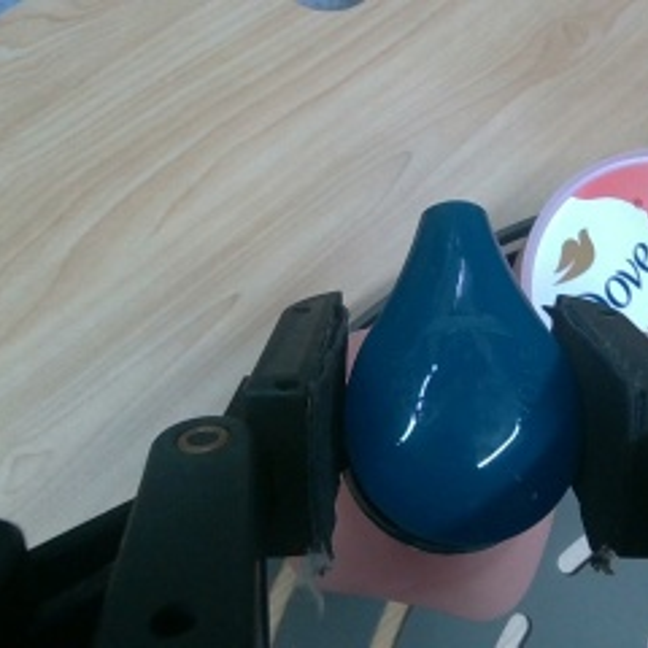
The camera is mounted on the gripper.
Taking its longest dimension, the glossy dark blue teardrop cap seen at (x=463, y=446) measures about 5.6 cm.
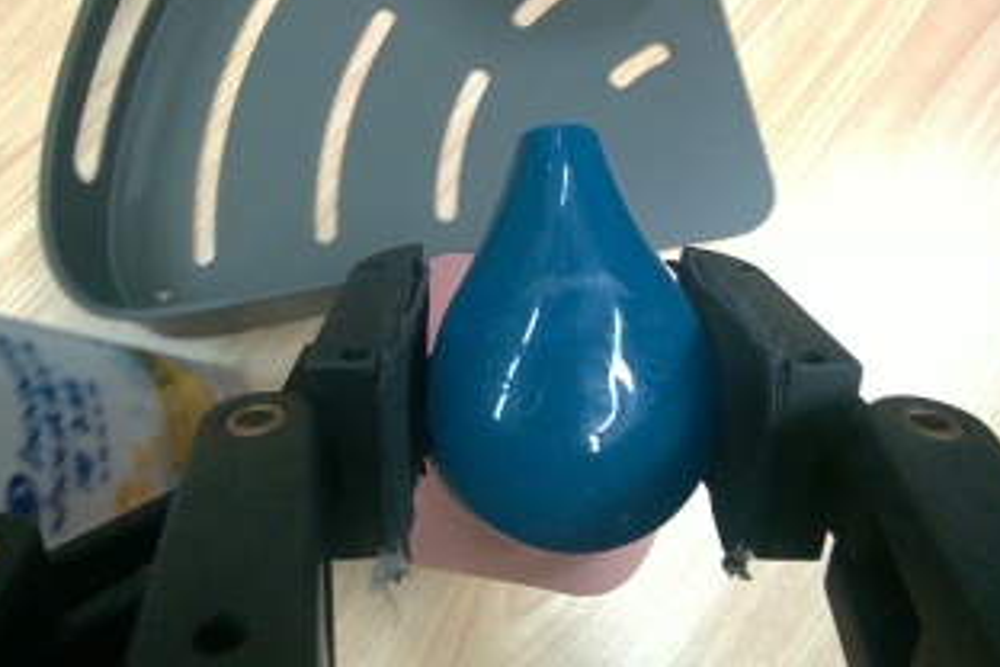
Taking its longest dimension, the glossy dark-blue teardrop-shaped bulb seen at (x=575, y=389) measures about 5.7 cm.
